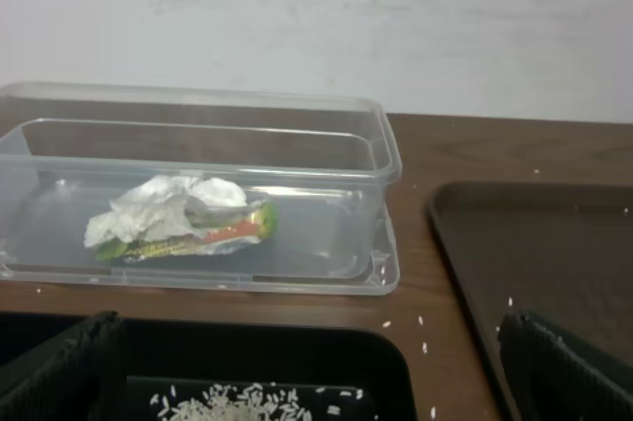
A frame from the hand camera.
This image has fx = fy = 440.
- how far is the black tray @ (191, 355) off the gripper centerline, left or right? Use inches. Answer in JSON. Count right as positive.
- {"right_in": -2.7}
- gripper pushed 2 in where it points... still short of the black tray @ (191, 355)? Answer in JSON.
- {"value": true}
